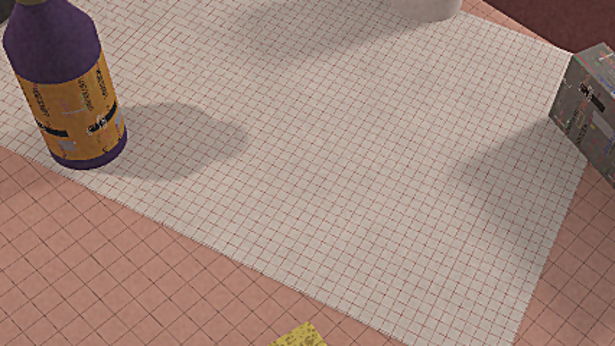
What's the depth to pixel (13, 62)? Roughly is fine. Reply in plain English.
Somewhere near 607 mm.
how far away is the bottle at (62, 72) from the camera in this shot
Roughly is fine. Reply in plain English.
It's about 607 mm away.
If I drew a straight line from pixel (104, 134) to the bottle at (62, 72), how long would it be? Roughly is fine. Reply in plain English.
Best guess: 88 mm.
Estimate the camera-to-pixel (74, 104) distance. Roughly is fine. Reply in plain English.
About 637 mm.
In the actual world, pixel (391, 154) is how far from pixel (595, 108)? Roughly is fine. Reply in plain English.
190 mm or so.
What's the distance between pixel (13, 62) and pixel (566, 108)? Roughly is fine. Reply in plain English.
It's about 481 mm.
